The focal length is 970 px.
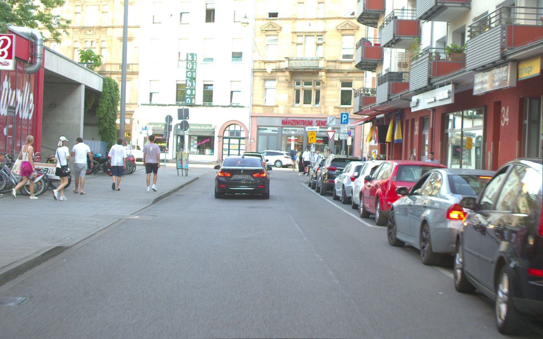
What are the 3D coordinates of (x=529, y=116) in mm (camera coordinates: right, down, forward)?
(7397, -1406, 27542)

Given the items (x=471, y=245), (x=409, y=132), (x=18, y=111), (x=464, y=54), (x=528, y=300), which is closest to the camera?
(x=528, y=300)

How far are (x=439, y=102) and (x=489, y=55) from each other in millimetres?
8173

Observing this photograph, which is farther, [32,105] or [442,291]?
[32,105]

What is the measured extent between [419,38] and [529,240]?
3692 cm

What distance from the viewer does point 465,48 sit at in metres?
34.1

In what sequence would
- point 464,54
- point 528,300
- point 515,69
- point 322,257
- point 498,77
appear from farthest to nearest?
point 464,54 > point 498,77 > point 515,69 > point 322,257 > point 528,300

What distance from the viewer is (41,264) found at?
41.3ft

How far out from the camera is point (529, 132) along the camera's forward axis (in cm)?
2759

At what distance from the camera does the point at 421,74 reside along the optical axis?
3718 cm

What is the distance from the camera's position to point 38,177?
2634cm

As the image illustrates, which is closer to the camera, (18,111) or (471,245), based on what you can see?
(471,245)

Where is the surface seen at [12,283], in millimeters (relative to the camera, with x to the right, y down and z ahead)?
(-2953, 1336, 11112)

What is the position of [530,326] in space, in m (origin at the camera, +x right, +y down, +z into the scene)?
(2.23, 1.36, 8.26)

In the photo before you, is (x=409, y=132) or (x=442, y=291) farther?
(x=409, y=132)

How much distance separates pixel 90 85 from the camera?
45000 mm

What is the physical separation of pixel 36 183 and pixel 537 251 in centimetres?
2054

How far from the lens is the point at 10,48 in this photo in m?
27.3

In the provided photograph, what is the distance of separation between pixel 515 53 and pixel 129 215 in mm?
10161

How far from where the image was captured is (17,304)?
9764mm

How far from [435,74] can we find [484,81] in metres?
6.69

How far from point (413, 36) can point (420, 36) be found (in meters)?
0.28

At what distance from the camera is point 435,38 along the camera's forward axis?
42585mm
